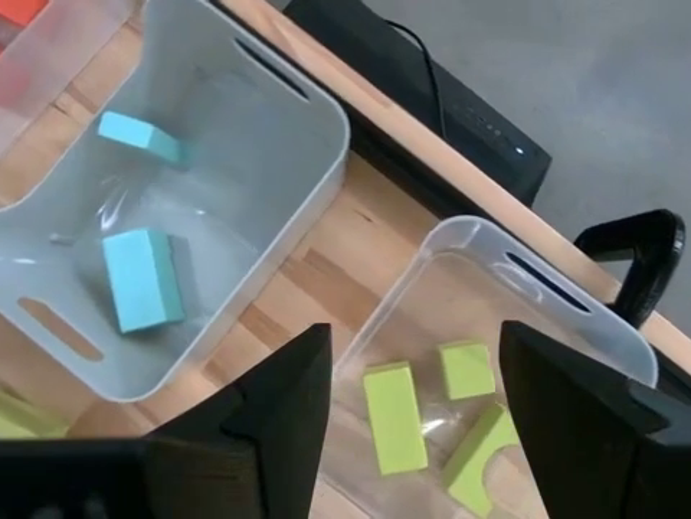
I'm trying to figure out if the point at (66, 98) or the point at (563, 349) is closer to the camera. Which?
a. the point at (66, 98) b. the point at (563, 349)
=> b
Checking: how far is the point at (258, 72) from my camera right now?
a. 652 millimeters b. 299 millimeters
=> b
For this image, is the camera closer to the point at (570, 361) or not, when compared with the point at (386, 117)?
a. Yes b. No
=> a
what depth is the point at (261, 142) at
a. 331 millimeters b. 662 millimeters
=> a
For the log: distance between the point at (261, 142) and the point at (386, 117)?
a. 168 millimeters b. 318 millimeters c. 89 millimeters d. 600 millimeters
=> c
